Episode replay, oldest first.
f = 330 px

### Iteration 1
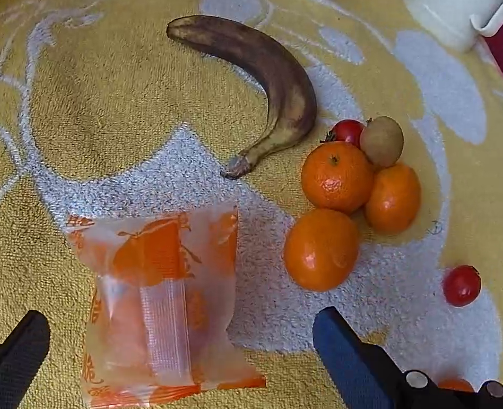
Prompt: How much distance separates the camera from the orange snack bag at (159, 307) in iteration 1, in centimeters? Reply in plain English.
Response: Seen from the camera, the orange snack bag at (159, 307) in iteration 1 lies at a depth of 10.1 centimetres.

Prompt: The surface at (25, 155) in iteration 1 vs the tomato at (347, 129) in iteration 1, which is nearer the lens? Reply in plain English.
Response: For the surface at (25, 155) in iteration 1 versus the tomato at (347, 129) in iteration 1, closer to the camera is the surface at (25, 155) in iteration 1.


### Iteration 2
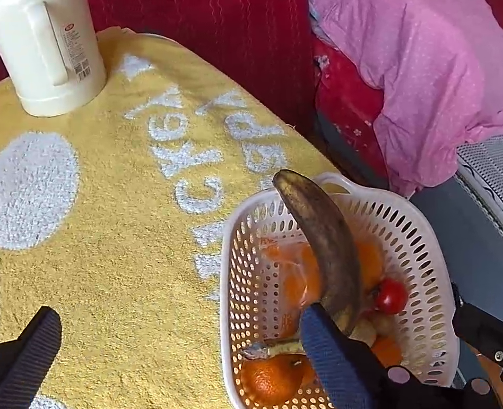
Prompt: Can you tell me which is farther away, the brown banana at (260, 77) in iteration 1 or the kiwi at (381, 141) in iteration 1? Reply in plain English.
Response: Ranking the brown banana at (260, 77) in iteration 1 and the kiwi at (381, 141) in iteration 1 by depth, the farther comes out as the brown banana.

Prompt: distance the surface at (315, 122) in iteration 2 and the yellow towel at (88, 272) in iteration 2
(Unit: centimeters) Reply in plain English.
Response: The 3D distance between the surface at (315, 122) in iteration 2 and the yellow towel at (88, 272) in iteration 2 comes to 124.3 centimetres.

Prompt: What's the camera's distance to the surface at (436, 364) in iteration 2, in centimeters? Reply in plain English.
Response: The distance from the camera to the surface at (436, 364) in iteration 2 is 18.9 centimetres.

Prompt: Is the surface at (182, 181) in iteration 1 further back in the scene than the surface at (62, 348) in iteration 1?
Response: Yes

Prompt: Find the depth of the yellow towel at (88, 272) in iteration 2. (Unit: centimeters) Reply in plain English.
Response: The yellow towel at (88, 272) in iteration 2 sits 24.8 centimetres from the camera.

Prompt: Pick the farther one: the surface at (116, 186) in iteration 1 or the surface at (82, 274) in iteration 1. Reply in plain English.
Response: For the surface at (116, 186) in iteration 1 versus the surface at (82, 274) in iteration 1, the deeper object is the surface at (116, 186) in iteration 1.

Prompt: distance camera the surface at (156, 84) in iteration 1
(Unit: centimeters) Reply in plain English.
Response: From where the picture was taken, the surface at (156, 84) in iteration 1 is about 18.9 centimetres away.

